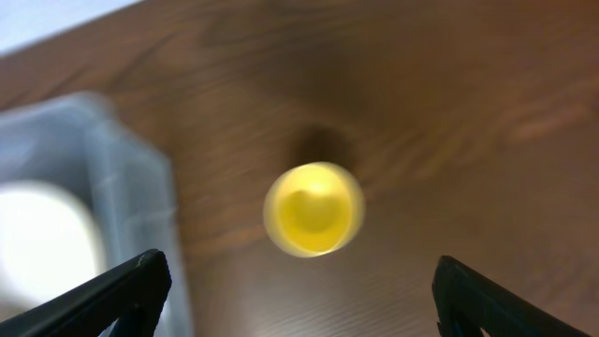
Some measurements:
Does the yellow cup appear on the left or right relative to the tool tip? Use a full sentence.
Compared with the jaws, the yellow cup is off to the right.

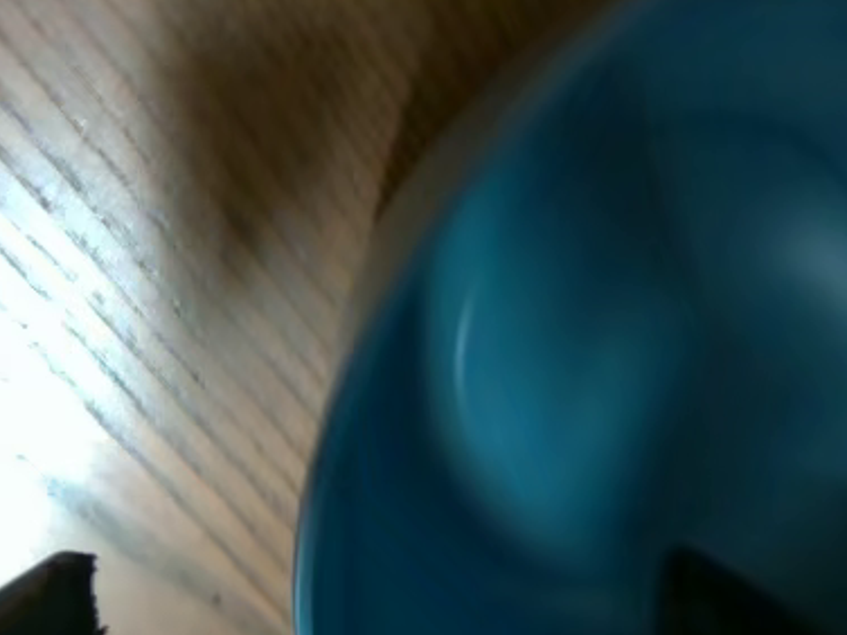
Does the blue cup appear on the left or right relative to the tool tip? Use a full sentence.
Compared with the jaws, the blue cup is off to the right.

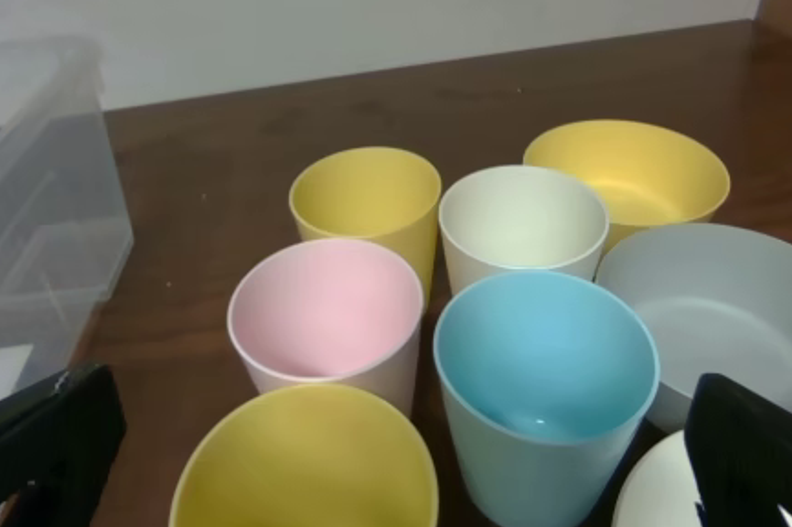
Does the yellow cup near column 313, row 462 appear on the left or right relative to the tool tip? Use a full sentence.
Compared with the jaws, the yellow cup near column 313, row 462 is off to the left.

